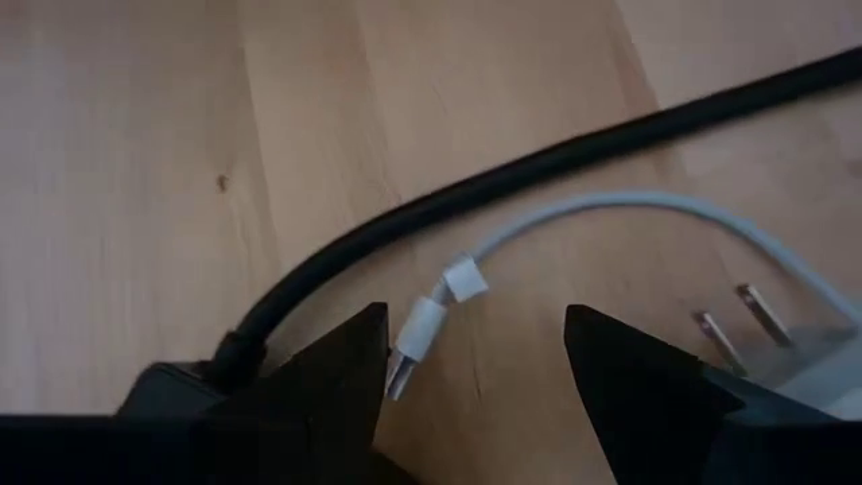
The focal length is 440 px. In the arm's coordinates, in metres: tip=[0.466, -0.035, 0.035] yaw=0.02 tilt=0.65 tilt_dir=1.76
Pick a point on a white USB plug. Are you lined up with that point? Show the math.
White USB plug: pixel (414, 336)
Where the gripper would land if it went straight down: (478, 333)
Gap right in the image ~ -0.019 m
Gap up in the image ~ -0.002 m
Image right, in the arm's axes = (cos(yaw), sin(yaw)) = (cos(0.02), sin(0.02)) = (1.000, 0.020)
Image up, in the arm's axes = (-sin(yaw), cos(yaw)) = (-0.020, 1.000)
Move = gap right * image right + gap up * image up = -0.019 * (1.000, 0.020) + (-0.002) * (-0.020, 1.000) = (-0.019, -0.002) m
New position = tip + move = (0.466, -0.035) + (-0.019, -0.002) = (0.447, -0.037) m
Length of the move = sqrt((-0.019)**2 + (-0.002)**2) = 0.019 m
Lined up (within 0.02 m)? 0.019 < 0.02, so yes
